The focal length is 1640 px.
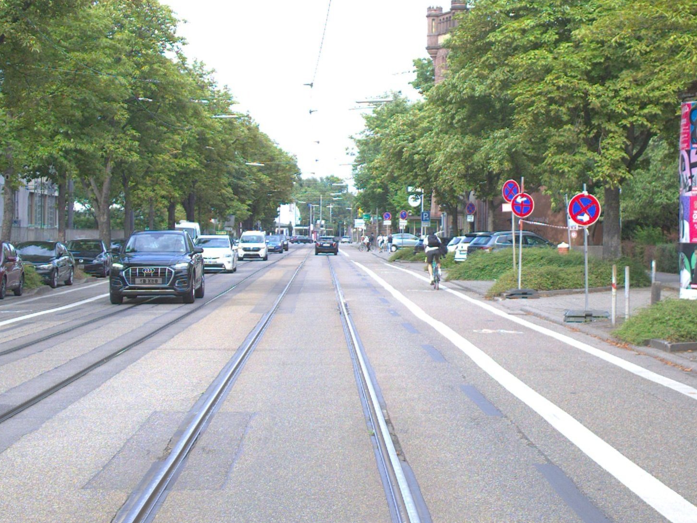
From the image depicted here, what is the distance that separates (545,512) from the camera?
9.20m

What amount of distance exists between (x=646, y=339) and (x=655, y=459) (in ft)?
40.3

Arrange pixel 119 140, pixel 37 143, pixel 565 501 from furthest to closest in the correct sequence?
pixel 119 140 → pixel 37 143 → pixel 565 501

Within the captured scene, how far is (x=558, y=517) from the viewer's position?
29.4 ft

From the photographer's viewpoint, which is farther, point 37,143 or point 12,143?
point 12,143

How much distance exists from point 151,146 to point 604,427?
172 feet

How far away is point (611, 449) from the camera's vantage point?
12.0 m

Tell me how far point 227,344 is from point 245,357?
2506mm

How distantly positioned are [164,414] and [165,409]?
14.0 inches

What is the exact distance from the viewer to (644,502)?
31.4 feet

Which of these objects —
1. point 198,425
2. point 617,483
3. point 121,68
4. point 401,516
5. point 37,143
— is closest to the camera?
point 401,516

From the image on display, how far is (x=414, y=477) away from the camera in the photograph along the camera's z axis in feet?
33.8

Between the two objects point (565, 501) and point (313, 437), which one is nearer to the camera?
point (565, 501)

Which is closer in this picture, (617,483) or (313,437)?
(617,483)

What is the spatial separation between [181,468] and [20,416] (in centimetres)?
346

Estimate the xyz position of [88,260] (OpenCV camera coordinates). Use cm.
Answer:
(-958, -4, 6039)

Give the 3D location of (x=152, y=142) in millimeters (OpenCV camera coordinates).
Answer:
(-7696, -4637, 64588)

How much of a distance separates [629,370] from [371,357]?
10.7 ft

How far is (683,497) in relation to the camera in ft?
32.2

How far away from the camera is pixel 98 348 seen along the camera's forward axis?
71.2ft

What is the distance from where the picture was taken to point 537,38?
1697 inches

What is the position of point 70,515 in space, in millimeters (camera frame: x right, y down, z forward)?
(-1479, 1343, 8734)

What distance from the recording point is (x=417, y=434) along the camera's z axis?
1255 cm
